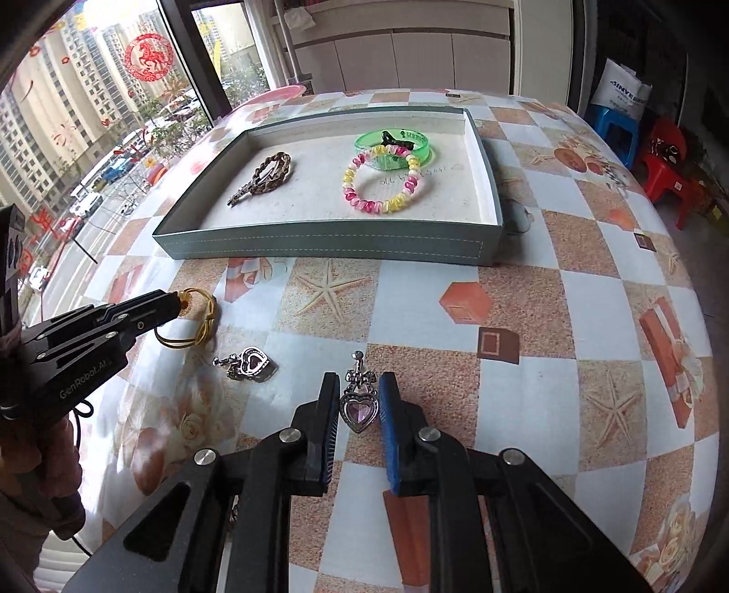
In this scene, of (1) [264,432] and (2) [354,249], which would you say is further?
(2) [354,249]

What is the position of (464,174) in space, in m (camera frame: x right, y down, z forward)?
(0.097, -0.124, 0.219)

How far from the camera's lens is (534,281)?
6.19 inches

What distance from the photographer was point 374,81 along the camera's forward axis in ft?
3.59

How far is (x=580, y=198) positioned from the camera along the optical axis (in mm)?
188

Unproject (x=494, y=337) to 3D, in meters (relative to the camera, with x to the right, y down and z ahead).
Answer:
(0.077, 0.015, 0.145)

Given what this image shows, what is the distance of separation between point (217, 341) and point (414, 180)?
7.43 inches

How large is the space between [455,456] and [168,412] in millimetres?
185

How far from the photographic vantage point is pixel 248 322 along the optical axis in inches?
7.10

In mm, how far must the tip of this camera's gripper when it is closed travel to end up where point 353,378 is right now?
6

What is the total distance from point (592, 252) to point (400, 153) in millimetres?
180

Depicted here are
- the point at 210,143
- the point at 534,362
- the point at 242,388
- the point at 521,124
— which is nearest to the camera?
the point at 534,362

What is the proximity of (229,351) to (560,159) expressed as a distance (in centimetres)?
37.8

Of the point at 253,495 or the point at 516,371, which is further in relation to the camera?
the point at 516,371

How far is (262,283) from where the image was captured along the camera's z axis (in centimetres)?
19.6

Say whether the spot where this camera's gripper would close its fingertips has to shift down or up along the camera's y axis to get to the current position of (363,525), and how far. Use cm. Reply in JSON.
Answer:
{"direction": "down", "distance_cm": 6.7}

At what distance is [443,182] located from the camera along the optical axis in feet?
0.71

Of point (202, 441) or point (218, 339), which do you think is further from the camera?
point (218, 339)

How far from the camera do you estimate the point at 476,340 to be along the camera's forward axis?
146 millimetres

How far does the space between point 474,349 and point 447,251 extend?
62 mm

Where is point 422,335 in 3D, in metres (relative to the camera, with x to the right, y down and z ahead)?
(0.036, 0.013, 0.154)

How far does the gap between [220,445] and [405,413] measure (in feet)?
0.39

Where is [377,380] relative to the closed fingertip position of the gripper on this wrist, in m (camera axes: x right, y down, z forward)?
(0.009, -0.003, 0.005)

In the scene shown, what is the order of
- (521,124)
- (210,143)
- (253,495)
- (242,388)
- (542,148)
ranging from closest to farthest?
(253,495)
(242,388)
(542,148)
(521,124)
(210,143)

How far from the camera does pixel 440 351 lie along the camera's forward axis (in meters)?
0.15

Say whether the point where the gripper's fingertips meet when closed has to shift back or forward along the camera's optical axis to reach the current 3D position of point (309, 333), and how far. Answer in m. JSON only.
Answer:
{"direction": "forward", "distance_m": 0.039}

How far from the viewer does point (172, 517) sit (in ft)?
0.14
